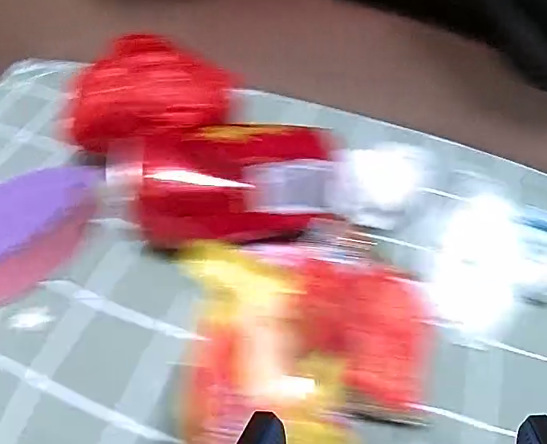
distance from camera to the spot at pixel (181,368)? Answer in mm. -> around 199 millimeters
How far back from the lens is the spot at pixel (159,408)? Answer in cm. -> around 18 centimeters
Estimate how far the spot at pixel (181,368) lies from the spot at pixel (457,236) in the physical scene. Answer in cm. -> around 14 centimeters
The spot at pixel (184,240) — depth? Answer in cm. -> around 23 centimeters
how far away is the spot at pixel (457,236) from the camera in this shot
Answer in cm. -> around 23 centimeters
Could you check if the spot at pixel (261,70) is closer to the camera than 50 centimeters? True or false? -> true
